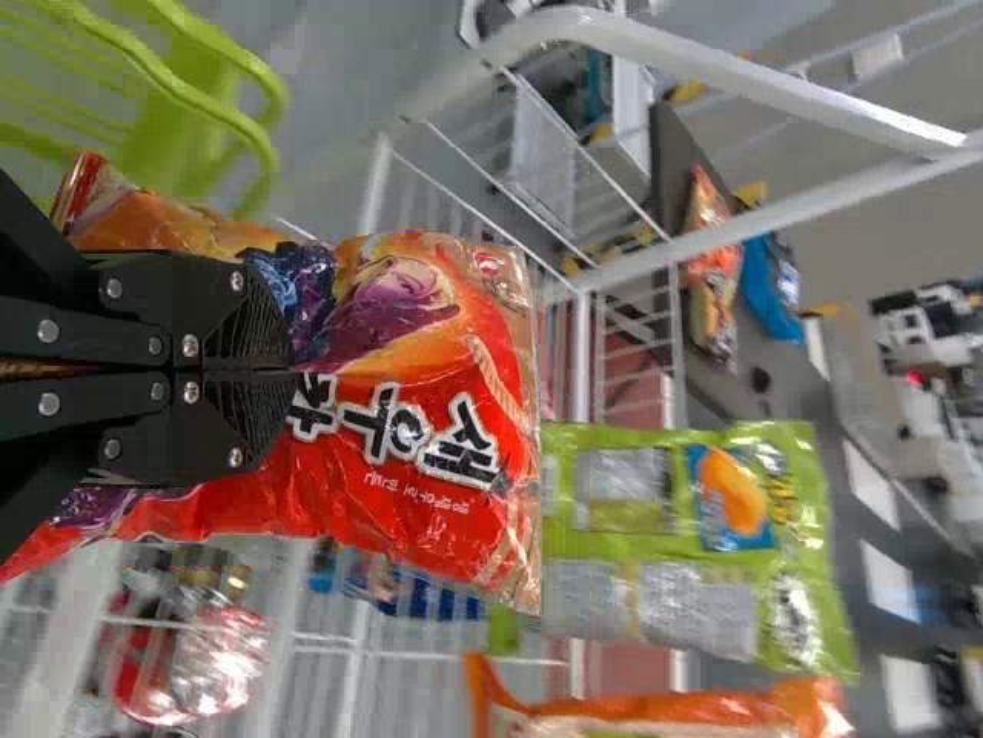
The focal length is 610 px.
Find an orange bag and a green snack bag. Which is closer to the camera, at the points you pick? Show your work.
Orange bag: at (800, 708), depth: about 32.8 cm
Green snack bag: at (684, 537), depth: about 37.9 cm
Compare the depths: 32.8 < 37.9
Answer: orange bag
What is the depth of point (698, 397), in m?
1.276
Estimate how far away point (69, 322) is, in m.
0.099
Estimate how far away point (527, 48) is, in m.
0.359
